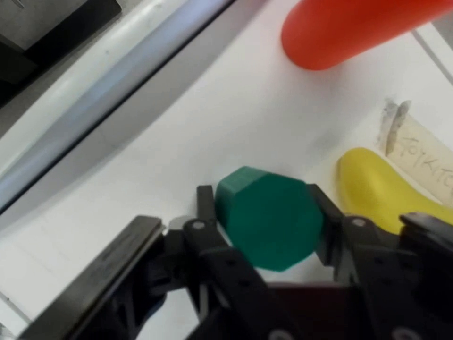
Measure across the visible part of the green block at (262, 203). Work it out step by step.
True span ≈ 4.9 cm
Edges: (241, 167), (298, 263)
Span in pixels = sqrt((298 - 241)^2 + (263 - 167)^2) = 112 px
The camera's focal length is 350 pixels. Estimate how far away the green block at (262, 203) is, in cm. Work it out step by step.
Depth = focal length * true span / span in pixels = 350 * 4.9 / 112 = 15.3 cm
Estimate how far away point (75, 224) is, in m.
0.168
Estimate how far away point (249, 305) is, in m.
0.080
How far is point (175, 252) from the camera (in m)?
0.117
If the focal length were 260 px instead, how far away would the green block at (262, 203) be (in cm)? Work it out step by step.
Depth = focal length * true span / span in pixels = 260 * 4.9 / 112 = 11.4 cm
